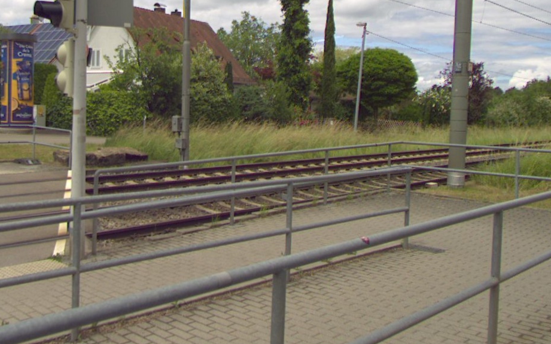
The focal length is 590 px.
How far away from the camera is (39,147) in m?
17.2

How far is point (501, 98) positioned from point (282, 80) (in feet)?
134

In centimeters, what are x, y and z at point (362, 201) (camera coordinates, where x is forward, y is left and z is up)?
(1013, -134, -44)

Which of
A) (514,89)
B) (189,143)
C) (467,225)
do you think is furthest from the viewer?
(514,89)

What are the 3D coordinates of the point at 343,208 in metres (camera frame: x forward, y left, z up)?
(9.48, -0.98, -0.51)

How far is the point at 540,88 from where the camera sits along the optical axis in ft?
222

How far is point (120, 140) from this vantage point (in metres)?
19.2

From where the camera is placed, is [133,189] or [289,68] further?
[289,68]

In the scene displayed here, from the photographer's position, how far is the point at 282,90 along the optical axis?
33956mm

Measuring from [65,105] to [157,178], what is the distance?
13.4m

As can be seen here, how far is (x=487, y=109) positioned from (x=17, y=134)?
151ft

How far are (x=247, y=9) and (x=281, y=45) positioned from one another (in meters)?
22.9

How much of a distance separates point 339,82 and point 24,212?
4188 cm

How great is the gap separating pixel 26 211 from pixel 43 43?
49.0 m

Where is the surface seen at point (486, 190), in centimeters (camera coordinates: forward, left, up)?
(1335, -419, -31)

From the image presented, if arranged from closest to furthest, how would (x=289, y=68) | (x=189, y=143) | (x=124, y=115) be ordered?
(x=189, y=143), (x=124, y=115), (x=289, y=68)

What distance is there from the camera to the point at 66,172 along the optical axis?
13.1m

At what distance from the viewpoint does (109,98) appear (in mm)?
25701

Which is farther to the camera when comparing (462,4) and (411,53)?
(411,53)

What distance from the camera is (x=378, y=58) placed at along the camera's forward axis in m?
44.0

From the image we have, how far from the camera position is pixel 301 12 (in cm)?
3633

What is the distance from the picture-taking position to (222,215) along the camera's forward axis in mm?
9757

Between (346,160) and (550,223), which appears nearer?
(550,223)
